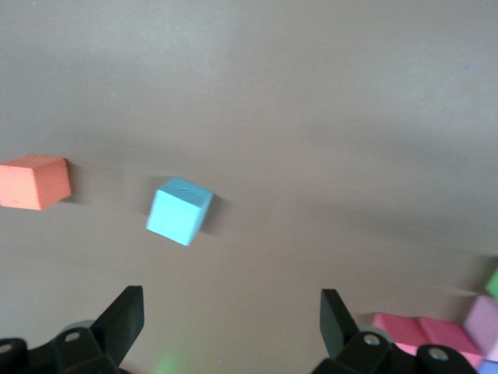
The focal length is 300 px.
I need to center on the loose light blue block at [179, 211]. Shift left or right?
left

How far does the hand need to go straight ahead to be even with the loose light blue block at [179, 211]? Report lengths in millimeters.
approx. 223 millimeters

